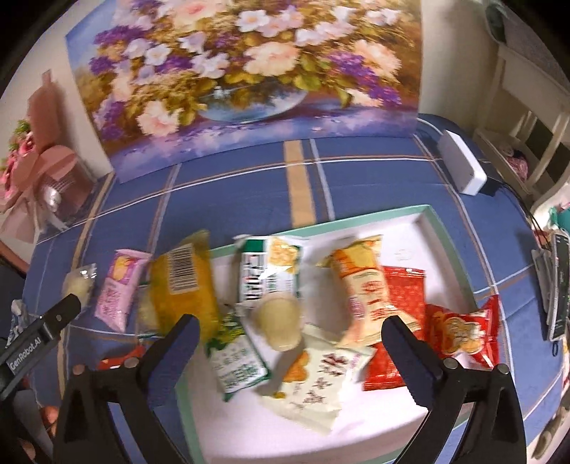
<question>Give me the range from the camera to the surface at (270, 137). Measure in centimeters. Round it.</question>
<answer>33 centimeters</answer>
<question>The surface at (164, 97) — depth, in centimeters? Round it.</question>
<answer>24 centimeters</answer>
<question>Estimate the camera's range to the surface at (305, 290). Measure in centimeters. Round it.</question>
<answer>21 centimeters</answer>
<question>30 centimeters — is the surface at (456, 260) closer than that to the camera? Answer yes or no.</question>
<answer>yes</answer>
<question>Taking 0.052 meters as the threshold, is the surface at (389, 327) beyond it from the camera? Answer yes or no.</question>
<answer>yes</answer>
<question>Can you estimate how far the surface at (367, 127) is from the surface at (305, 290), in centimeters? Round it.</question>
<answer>29 centimeters</answer>
